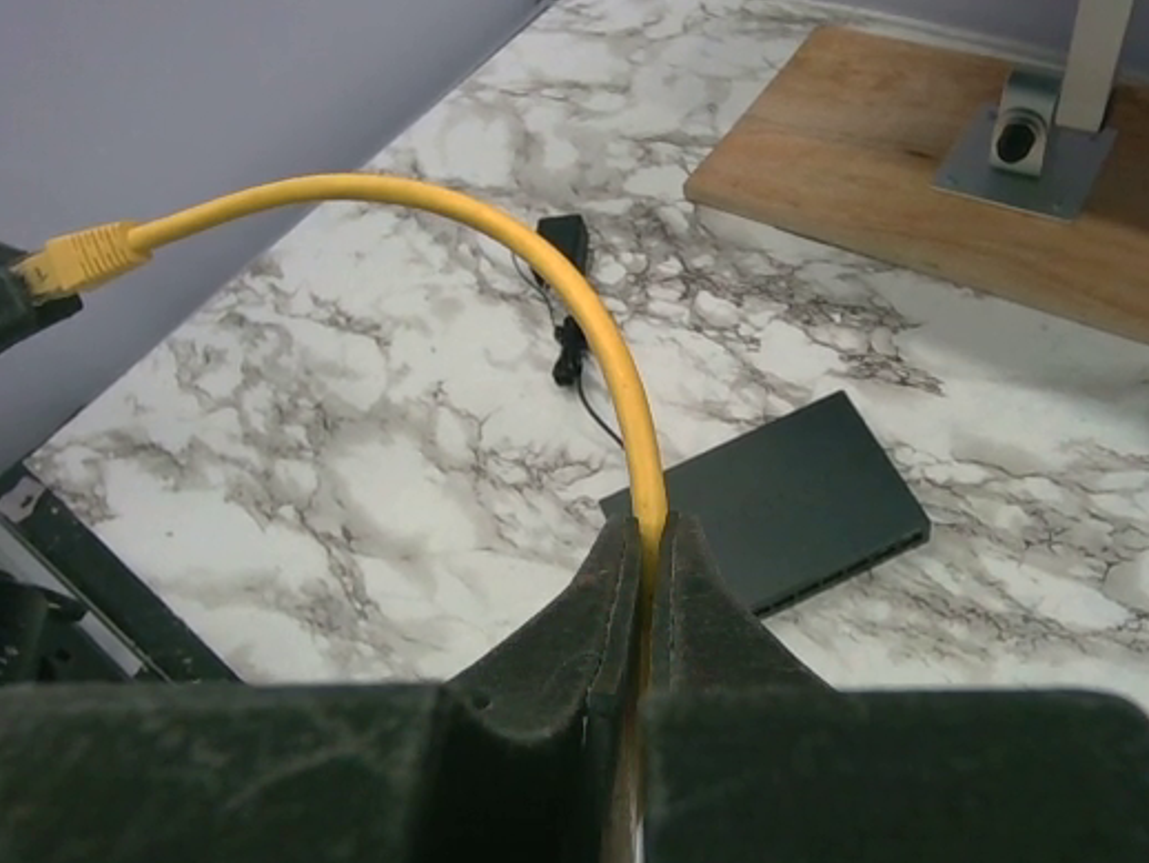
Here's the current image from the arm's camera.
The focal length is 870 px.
Operator: Measure the width of the yellow plug at (94, 256) from the image.
Robot: roughly 1.4 centimetres
